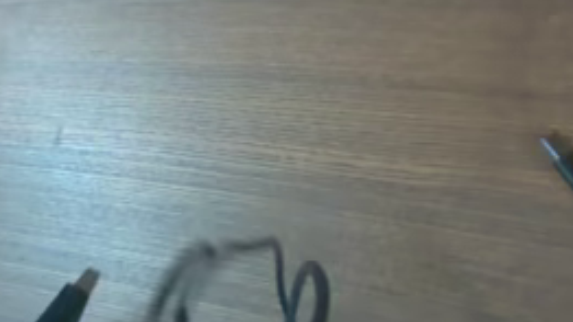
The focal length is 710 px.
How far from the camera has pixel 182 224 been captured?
42.0 centimetres

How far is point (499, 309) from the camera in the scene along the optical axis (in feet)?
1.200

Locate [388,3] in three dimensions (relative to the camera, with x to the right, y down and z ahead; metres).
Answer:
(0.057, -0.090, 0.413)

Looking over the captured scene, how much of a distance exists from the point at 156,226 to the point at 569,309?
223mm

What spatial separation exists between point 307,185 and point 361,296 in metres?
0.067

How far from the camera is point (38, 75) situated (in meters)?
0.472

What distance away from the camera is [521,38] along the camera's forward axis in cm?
38.9

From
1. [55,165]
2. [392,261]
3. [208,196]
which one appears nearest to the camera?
[392,261]

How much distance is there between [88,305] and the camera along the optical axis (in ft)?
1.399

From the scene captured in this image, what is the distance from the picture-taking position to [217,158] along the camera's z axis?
42.2cm

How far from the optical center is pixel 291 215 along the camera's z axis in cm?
40.3

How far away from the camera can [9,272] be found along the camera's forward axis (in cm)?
44.6

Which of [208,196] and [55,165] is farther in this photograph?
[55,165]

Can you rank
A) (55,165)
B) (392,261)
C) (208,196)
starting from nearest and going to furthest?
(392,261), (208,196), (55,165)

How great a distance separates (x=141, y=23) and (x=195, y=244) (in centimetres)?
15.1

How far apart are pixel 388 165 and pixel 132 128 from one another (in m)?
0.161

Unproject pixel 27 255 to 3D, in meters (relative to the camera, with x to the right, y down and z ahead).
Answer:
(-0.168, 0.061, 0.445)

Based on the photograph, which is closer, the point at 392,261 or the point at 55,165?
the point at 392,261

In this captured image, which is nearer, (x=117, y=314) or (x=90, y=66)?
(x=117, y=314)

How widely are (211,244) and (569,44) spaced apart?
219 mm

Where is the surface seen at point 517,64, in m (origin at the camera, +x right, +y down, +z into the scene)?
(0.119, -0.051, 0.387)

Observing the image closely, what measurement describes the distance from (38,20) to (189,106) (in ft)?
0.462

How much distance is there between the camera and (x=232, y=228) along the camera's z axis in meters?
0.411
